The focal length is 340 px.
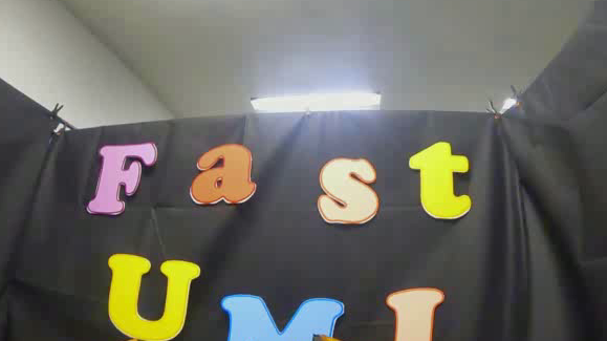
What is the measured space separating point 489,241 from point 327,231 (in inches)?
20.54

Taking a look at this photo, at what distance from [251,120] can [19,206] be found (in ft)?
3.290

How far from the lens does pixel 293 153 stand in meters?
1.118

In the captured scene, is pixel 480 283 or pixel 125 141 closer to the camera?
pixel 480 283

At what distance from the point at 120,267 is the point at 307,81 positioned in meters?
2.593

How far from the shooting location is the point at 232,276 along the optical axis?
0.916 metres

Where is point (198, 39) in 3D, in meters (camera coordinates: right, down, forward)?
(-0.816, -1.277, 2.565)

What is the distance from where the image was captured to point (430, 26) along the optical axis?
91.77 inches

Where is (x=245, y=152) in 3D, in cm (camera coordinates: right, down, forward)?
(-19.1, -6.9, 112.3)

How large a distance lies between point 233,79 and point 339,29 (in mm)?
1162

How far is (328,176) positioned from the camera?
107.1 cm

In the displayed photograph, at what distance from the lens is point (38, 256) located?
90.8cm

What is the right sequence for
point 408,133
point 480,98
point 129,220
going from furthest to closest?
point 480,98 > point 408,133 > point 129,220

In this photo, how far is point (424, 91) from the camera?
120.21 inches

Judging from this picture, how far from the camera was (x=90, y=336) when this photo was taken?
2.576 ft

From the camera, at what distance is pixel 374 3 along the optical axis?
2193 millimetres

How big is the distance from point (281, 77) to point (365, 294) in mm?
2572

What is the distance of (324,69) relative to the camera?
9.552 feet

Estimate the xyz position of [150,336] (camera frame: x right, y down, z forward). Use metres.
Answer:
(-0.430, 0.556, 0.809)

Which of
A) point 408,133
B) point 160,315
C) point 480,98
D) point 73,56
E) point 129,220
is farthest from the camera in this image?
point 480,98

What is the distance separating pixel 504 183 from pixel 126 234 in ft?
4.242

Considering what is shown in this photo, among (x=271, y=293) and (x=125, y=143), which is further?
(x=125, y=143)

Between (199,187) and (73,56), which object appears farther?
(73,56)
